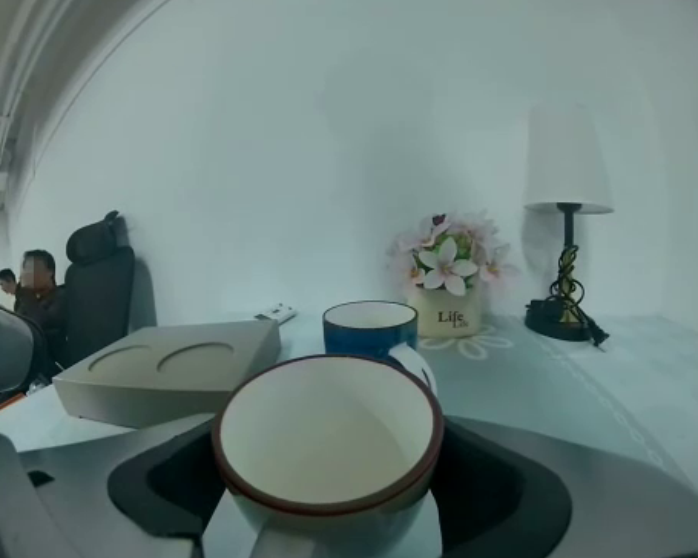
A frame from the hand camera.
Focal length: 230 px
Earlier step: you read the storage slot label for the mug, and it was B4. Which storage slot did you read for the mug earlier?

The storage slot I read for the mug was B4.

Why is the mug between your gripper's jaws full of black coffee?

There is no coffee in it; the mug between my jaws looks empty.

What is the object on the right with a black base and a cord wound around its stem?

A table lamp

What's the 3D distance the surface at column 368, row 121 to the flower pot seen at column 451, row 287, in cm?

37.8cm

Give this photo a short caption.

Gripper at a mug near potted flowers

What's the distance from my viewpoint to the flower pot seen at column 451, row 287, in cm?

27.6cm

